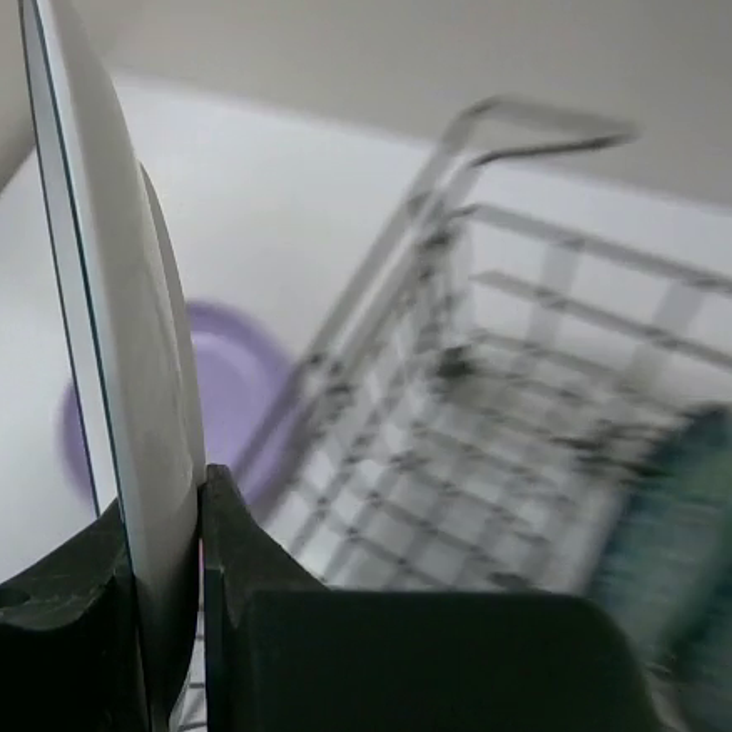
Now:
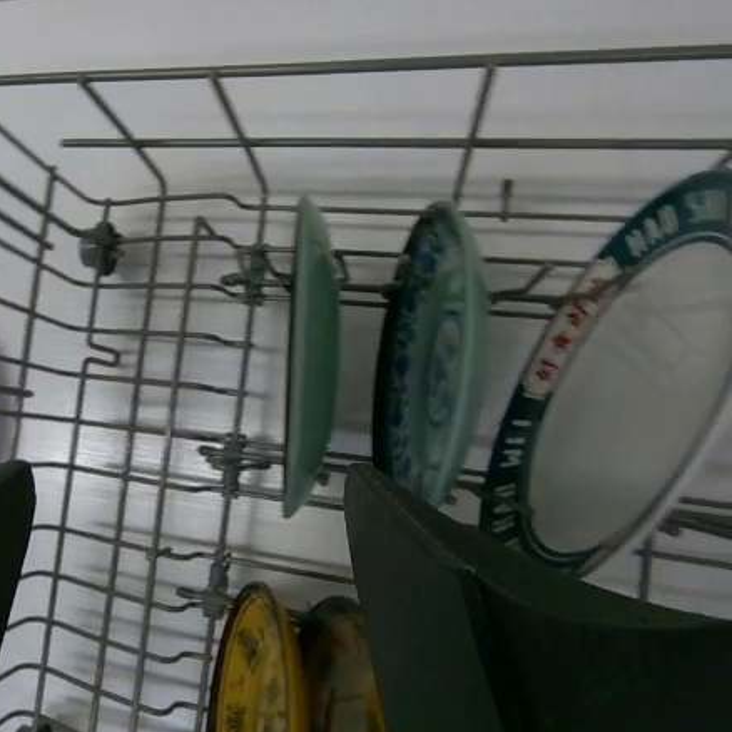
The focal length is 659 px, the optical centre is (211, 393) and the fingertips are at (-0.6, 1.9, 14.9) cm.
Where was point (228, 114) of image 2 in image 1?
[658, 315]
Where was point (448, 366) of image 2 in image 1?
out of view
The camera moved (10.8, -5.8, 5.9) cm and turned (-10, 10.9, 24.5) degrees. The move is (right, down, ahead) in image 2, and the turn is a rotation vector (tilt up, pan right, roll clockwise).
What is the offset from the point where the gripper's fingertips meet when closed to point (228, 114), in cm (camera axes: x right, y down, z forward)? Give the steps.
Same point in image 1: (658, 315)
Lens distortion: small
Corrected for the turn = (658, 315) rotated by (10, -10.9, -24.5) degrees = (426, 62)
Disparity in x = 426 - 228 = 198 px
Pixels from centre = 426 - 211 = 215 px
Depth = (focal length * move right - pixels from centre * move ahead) / disparity = (659 * 10.8 - 215 * 5.9) / 198 = (7117.2 - 1268.5) / 198 = 5848.7 / 198 = 29.5 cm
Right of the camera = (x - centre x) * depth / focal length = (228 - 211) * 29.5 / 659 = 0.8 cm
Down from the camera = (y - centre y) * depth / focal length = (114 - 393) * 29.5 / 659 = -12.5 cm
From the fingertips = (right, down, depth) - fingertips = (0.8, -12.5, 29.5) - (-0.6, 1.9, 14.9) = (1.4, -14.4, 14.6) cm
Would closing now pinch that exact spot? no
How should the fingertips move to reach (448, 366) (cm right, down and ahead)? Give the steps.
Same point in image 1: out of view, so can't triangulate
Estimated depth ≈ 28.0 cm
Right of the camera = (x - centre x) * depth / focal length = (448 - 211) * 28.0 / 659 = 10.1 cm
Down from the camera = (y - centre y) * depth / focal length = (366 - 393) * 28.0 / 659 = -1.1 cm
From the fingertips = (right, down, depth) - fingertips = (10.1, -1.1, 28.0) - (-0.6, 1.9, 14.9) = (10.7, -3.0, 13.1) cm
Would closing now pinch that exact spot? no
